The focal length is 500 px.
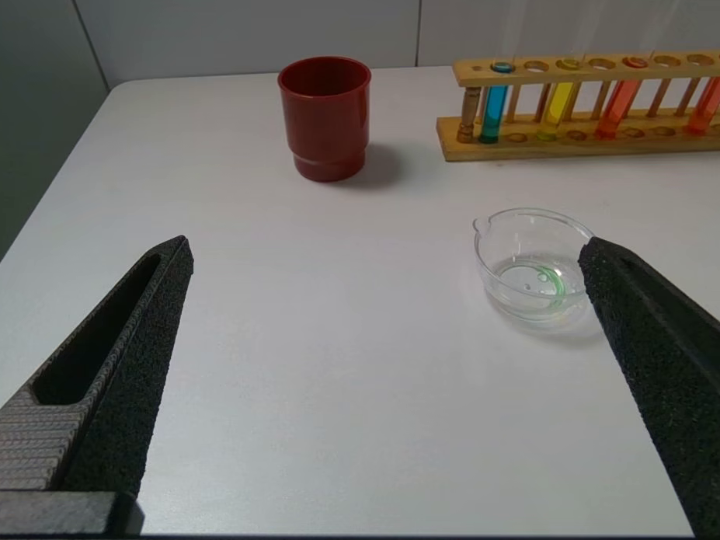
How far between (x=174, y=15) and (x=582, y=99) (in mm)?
489

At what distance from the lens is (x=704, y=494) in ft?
0.265

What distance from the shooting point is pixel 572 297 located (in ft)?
1.170

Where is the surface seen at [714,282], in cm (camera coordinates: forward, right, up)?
(38.1, 26.7, -0.9)

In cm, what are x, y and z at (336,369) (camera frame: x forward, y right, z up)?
(33.2, -1.6, -6.6)

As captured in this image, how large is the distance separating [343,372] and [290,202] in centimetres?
18.5

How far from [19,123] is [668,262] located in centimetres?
81.0

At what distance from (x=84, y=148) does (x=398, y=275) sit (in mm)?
371

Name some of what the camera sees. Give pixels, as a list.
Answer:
- beaker (530, 264)

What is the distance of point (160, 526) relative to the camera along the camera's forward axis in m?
0.266

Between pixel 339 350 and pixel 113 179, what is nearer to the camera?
pixel 339 350

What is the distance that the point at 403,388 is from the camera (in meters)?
0.322

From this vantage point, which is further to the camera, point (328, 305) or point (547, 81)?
point (547, 81)

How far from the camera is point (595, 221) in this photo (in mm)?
433

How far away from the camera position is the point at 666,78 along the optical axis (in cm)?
44.5

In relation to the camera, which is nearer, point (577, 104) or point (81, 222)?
point (81, 222)

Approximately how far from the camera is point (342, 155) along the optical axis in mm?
454

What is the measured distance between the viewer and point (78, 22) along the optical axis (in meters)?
0.590
